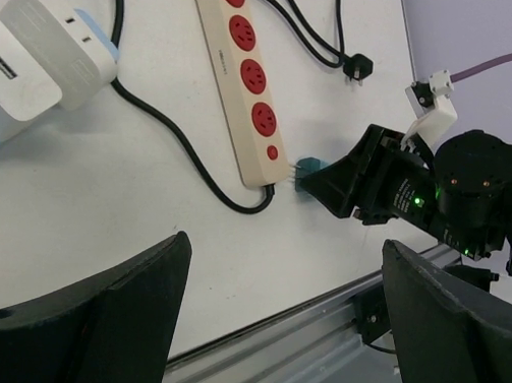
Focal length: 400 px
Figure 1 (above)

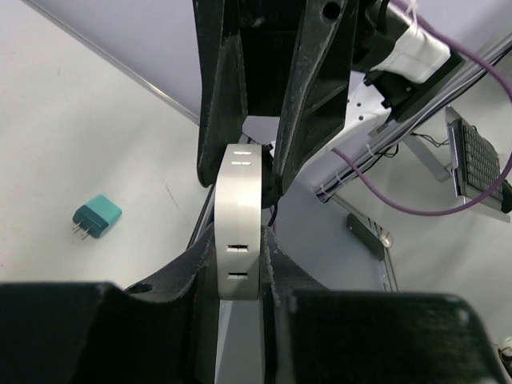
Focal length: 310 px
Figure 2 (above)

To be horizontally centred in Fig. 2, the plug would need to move right.
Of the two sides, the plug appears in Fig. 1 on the right.
